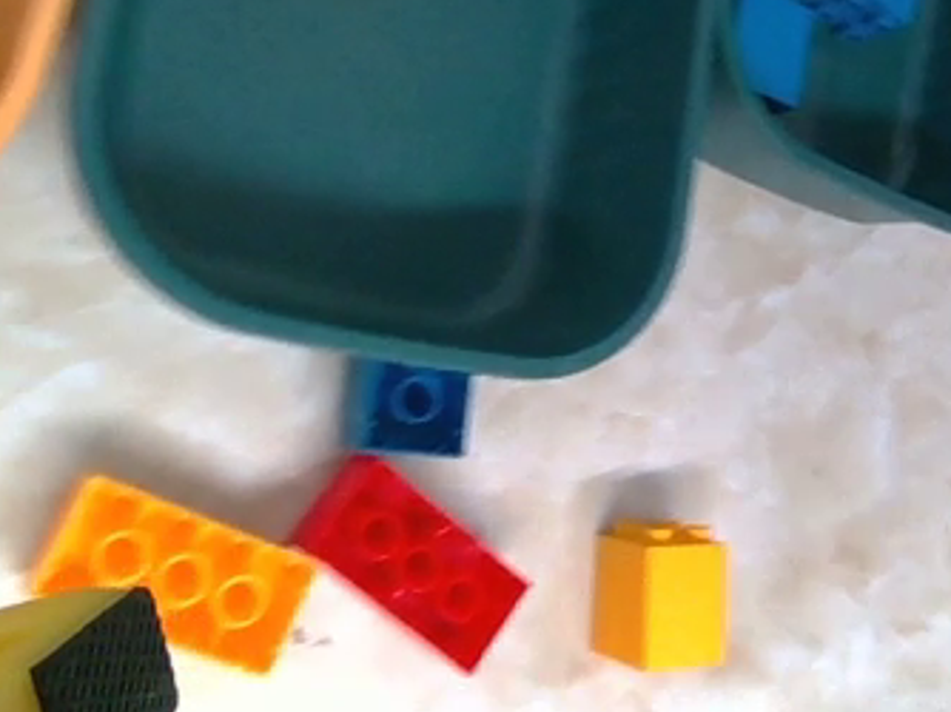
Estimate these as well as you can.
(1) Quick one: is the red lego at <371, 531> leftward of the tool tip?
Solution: yes
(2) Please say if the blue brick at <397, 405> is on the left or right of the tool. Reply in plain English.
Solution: To grasp the blue brick at <397, 405>, the jaws have to slide left.
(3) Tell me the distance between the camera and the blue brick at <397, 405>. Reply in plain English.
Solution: The z-distance from the camera to the blue brick at <397, 405> is 31.9 centimetres.
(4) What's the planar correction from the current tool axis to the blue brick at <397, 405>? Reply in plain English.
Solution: To line the gripper up with the blue brick at <397, 405> in its own frame, it should move 6.9 centimetres to the left and 10.9 centimetres down.
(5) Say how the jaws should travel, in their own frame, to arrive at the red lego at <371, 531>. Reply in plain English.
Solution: Measured from the fingertips in the tool frame, the red lego at <371, 531> lies 7.5 centimetres to the left, 13.8 centimetres down and 17.7 centimetres forward.
